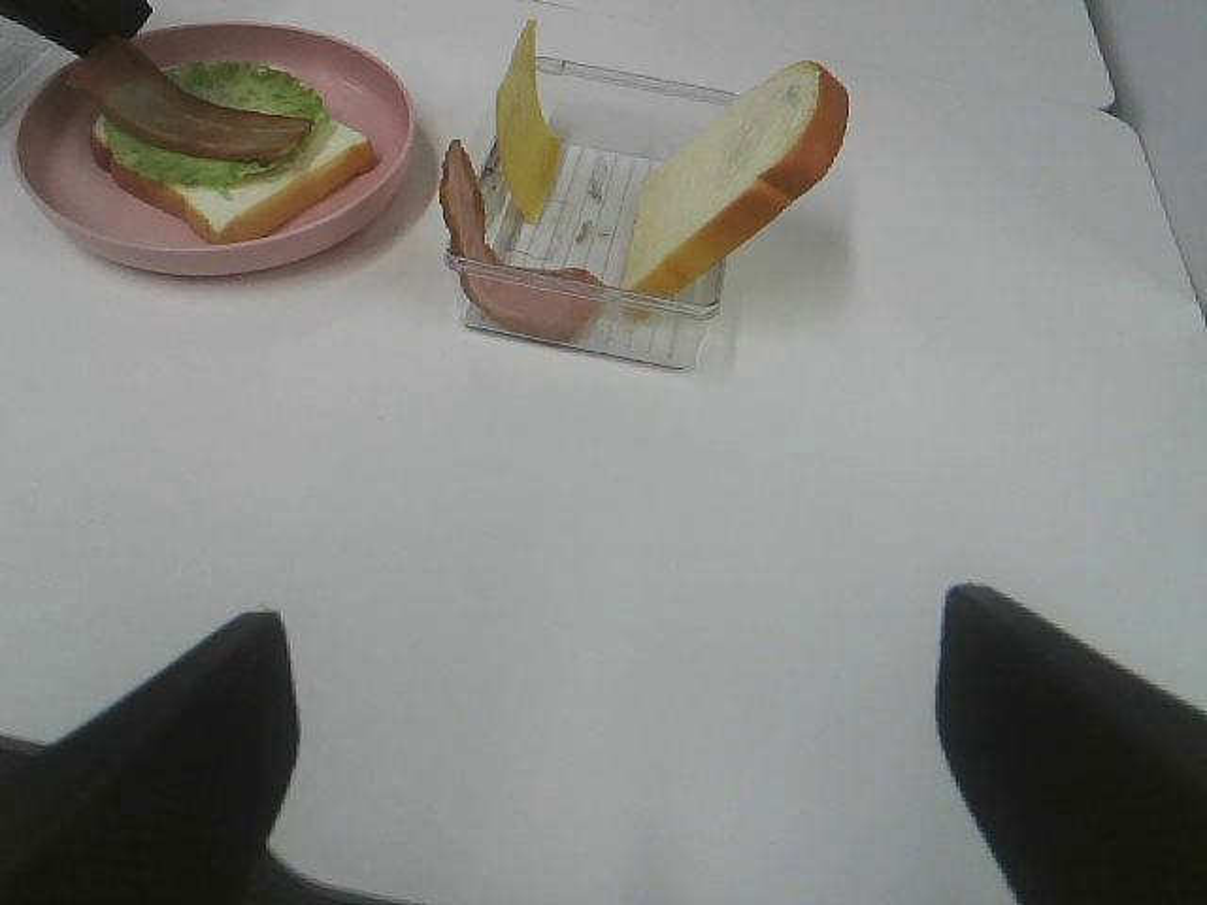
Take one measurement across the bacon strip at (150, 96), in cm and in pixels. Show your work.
Real size ≈ 12.1 cm
Opposite edges: (75, 64), (285, 155)
Apparent size = √((285 - 75)² + (155 - 64)²) = 229 px
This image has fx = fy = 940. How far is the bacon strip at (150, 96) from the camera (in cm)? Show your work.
Depth = focal length × real size / apparent size = 940 × 12.1 / 229 = 49.7 cm
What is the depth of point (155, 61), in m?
0.56
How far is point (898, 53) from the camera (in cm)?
69.1
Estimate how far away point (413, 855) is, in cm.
32.0
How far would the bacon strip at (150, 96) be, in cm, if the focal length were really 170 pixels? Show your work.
Depth = focal length × real size / apparent size = 170 × 12.1 / 229 = 9.0 cm
